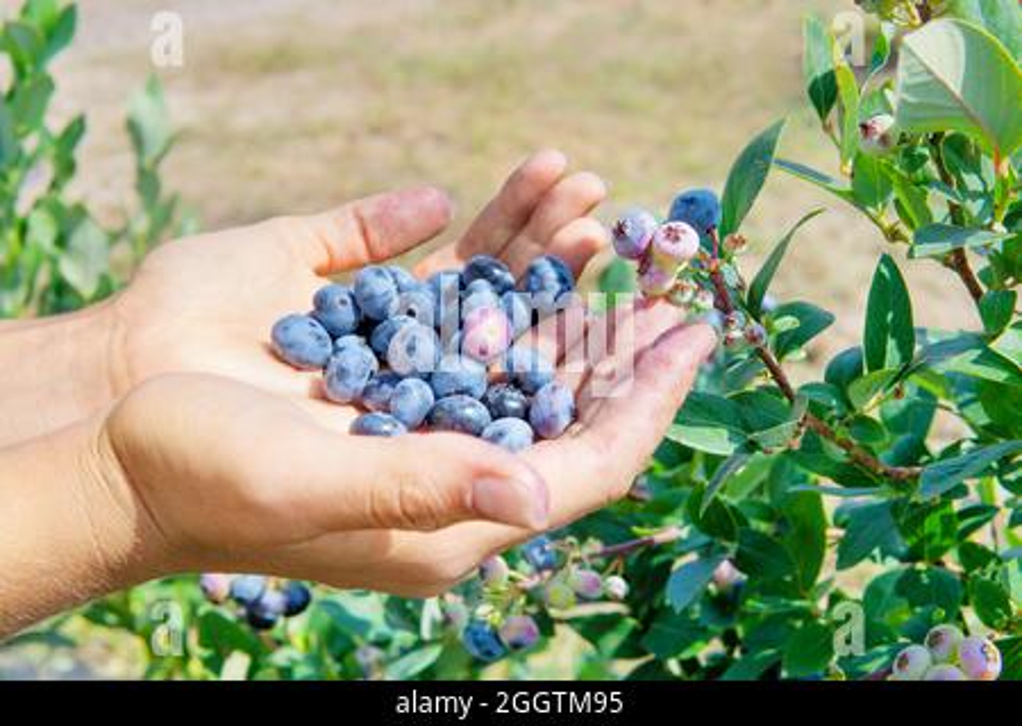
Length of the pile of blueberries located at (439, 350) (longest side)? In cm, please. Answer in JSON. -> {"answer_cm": 8.7}
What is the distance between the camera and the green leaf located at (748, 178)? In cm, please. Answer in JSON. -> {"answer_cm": 62.4}
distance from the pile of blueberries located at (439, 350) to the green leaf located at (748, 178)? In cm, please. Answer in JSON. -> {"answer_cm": 13.8}
